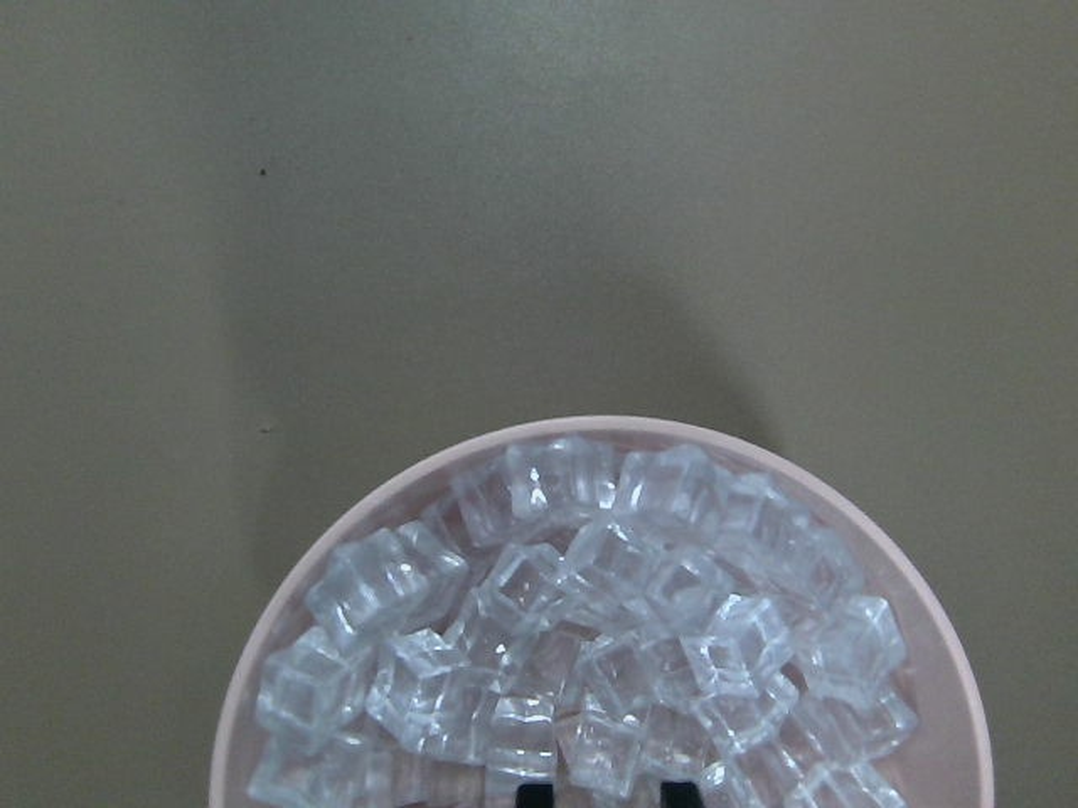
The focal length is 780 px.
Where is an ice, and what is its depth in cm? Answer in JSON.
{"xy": [312, 691], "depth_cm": 21.0}
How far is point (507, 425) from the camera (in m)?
0.297
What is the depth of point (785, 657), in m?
0.229
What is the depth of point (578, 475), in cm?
21.4
